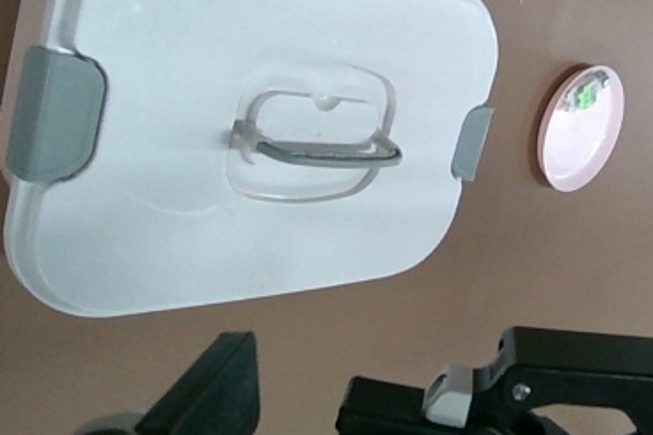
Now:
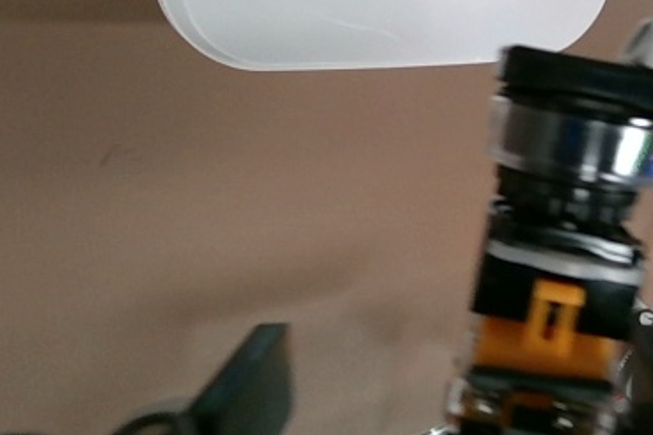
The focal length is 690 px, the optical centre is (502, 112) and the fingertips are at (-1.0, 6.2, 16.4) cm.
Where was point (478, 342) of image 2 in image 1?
out of view
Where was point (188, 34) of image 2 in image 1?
[38, 291]
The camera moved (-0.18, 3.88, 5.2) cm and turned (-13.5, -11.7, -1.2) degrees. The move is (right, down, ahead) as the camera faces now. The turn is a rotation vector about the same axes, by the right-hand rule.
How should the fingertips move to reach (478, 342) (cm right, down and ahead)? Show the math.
In image 1: out of view, so can't triangulate
Depth by eye ≈ 16.7 cm
Right of the camera = (x - centre x) · depth / focal length = (478 - 502) · 16.7 / 690 = -0.6 cm
Down from the camera = (y - centre y) · depth / focal length = (342 - 112) · 16.7 / 690 = 5.6 cm
Offset = (right, down, depth) - fingertips = (-0.6, 5.6, 16.7) - (-1.0, 6.2, 16.4) = (0.4, -0.6, 0.3) cm
If I closed now, would that point be between the fingertips? yes
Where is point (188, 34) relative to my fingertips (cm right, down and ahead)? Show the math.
In image 1: (38, 291)
Lens distortion: small
Without the rotation = (38, 291) rotated by (13.5, 11.7, 1.2) degrees = (228, 108)
Disparity in y = 108 - 34 = 74 px
Pixels from centre = 108 - 112 = -4 px
Depth = (focal length · move down - pixels from centre · move ahead) / disparity = (690 · 3.88 - (-4) · 5.2) / 74 = (2677.2 - (-20.8)) / 74 = 2698 / 74 = 36.5 cm
Right of the camera = (x - centre x) · depth / focal length = (188 - 502) · 36.5 / 690 = -16.6 cm
Down from the camera = (y - centre y) · depth / focal length = (34 - 112) · 36.5 / 690 = -4.1 cm
Offset = (right, down, depth) - fingertips = (-16.6, -4.1, 36.5) - (-1.0, 6.2, 16.4) = (-15.6, -10.3, 20.1) cm
If I closed now, would that point be between the fingertips? no
